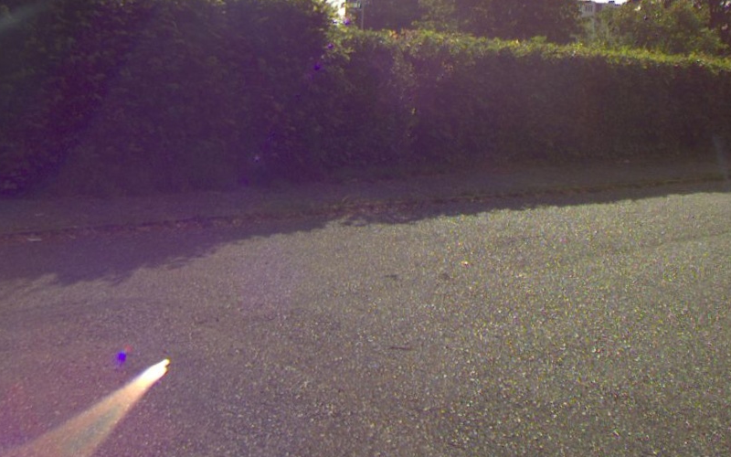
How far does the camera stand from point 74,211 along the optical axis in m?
7.69

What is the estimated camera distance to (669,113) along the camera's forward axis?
1737 cm

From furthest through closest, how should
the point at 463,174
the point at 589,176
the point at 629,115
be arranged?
the point at 629,115 → the point at 589,176 → the point at 463,174

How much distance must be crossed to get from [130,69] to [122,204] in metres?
1.57

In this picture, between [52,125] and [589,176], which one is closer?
[52,125]

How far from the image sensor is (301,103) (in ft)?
35.6

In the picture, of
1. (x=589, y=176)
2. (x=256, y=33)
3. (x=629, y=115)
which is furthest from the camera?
(x=629, y=115)

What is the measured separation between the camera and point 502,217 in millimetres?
9654

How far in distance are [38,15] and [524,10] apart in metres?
23.5

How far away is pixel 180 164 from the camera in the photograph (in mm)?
9696

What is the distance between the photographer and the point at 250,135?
10433 millimetres

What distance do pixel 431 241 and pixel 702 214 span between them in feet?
14.1

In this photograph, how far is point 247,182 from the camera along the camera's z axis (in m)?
10.3

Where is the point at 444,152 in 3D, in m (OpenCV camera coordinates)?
(1.12, -1.05, 13.10)

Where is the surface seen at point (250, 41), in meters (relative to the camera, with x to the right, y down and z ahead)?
(-1.33, -2.07, 10.30)

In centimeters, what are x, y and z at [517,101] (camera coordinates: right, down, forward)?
(238, -193, 1449)

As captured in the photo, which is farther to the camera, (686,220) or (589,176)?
(589,176)

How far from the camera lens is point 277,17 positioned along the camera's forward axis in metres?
10.5

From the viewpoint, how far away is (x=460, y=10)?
1219 inches

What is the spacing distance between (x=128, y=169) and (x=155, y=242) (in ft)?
7.66

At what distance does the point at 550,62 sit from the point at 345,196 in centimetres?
622

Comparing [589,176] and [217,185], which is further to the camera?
[589,176]

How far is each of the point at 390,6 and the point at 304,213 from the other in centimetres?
3811
